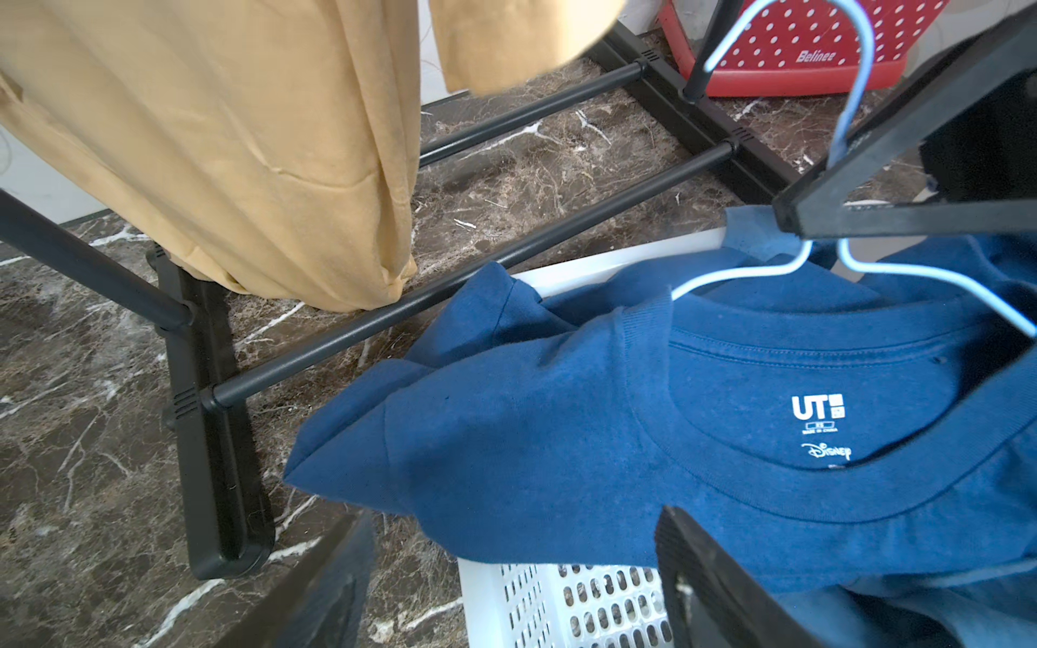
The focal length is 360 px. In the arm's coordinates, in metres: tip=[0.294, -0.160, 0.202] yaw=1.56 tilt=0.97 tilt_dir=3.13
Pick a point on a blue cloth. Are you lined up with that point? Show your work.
Blue cloth: at (567, 412)
Going straight down, the gripper lands at: (515, 531)
Gap right in the image ≈ 0.025 m
Gap up in the image ≈ 0.046 m
Image right, in the arm's axes = (cos(yaw), sin(yaw)) = (cos(1.56), sin(1.56)) = (0.011, 1.000)
Image up, in the arm's axes = (-sin(yaw), cos(yaw)) = (-1.000, 0.011)
Move = gap right × image right + gap up × image up = 0.025 × (0.011, 1.000) + 0.046 × (-1.000, 0.011) = (-0.046, 0.026) m
Target = tip + move = (0.294, -0.160) + (-0.046, 0.026) = (0.248, -0.134) m
Length of the move = √((-0.046)² + 0.026²) = 0.053 m
Lined up (within 0.02 m)? 0.053 ≥ 0.02, so no
